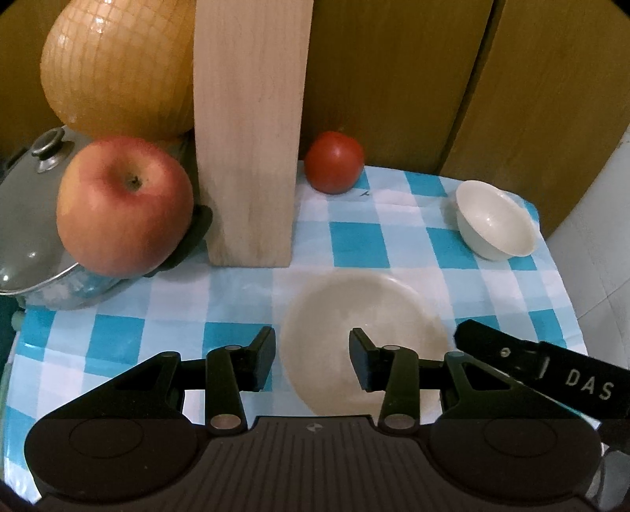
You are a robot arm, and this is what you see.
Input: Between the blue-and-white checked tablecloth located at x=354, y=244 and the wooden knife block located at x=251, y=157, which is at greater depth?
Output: the blue-and-white checked tablecloth
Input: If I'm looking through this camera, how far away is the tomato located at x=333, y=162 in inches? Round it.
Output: 11 in
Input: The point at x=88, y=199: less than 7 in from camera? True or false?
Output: true
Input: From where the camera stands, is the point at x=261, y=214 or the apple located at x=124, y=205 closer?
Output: the apple located at x=124, y=205
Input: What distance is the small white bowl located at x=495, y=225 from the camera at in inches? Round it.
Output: 12 in
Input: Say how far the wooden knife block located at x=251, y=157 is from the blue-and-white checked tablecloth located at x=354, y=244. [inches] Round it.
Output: 5 in
